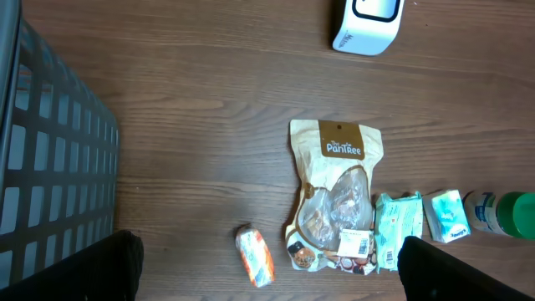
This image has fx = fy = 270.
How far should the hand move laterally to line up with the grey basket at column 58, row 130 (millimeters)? left by 155 mm
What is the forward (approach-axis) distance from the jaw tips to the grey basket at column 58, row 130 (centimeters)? about 11.4 cm
